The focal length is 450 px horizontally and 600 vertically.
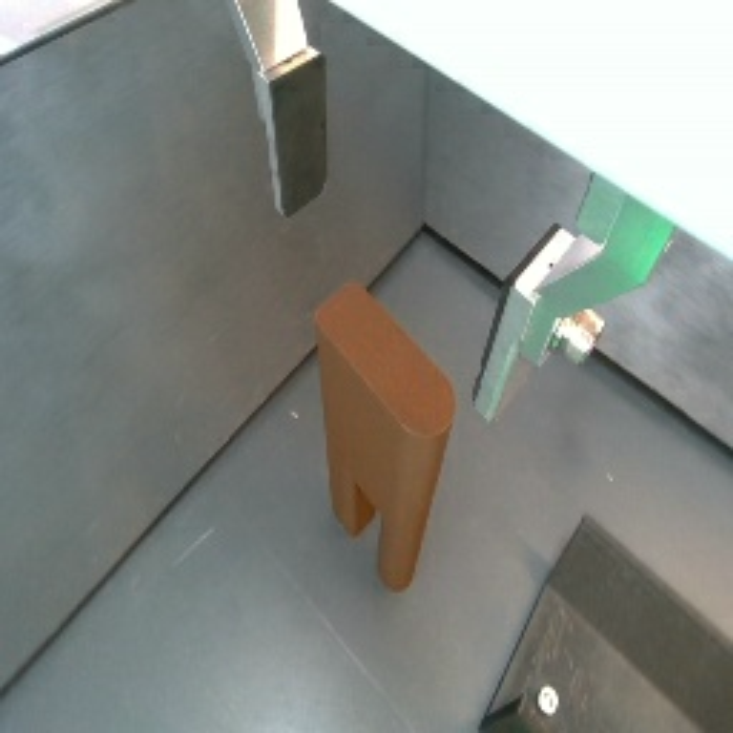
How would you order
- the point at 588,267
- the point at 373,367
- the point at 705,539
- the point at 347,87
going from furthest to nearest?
the point at 347,87 → the point at 705,539 → the point at 373,367 → the point at 588,267

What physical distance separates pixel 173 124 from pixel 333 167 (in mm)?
123

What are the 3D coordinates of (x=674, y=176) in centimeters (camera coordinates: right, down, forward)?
(4.5, -2.1, 6.3)

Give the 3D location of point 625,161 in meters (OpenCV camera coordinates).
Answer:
(0.040, -0.023, 0.067)

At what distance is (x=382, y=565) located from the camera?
0.265 m

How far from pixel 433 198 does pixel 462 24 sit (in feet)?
1.149

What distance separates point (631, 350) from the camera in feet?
1.117

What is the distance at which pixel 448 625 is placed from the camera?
272 millimetres

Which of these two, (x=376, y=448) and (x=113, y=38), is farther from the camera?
(x=113, y=38)

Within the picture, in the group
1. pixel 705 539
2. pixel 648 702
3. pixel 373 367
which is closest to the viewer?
pixel 373 367

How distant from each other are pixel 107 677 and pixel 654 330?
0.407m

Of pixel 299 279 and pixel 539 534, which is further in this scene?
pixel 299 279

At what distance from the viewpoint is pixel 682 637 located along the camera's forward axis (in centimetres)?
24.2

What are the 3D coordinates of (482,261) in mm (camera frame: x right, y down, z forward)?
(109, -71, 394)

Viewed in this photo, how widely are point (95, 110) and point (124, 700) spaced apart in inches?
10.26

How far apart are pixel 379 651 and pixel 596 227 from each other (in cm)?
23.1

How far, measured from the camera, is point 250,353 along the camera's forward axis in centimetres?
32.6

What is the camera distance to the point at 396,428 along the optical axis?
0.539ft

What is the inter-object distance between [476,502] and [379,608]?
0.086 meters

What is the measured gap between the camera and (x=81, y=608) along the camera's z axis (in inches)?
10.83

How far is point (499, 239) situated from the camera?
386 millimetres

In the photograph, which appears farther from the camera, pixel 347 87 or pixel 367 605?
pixel 347 87

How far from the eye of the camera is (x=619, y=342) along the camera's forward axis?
34.4cm
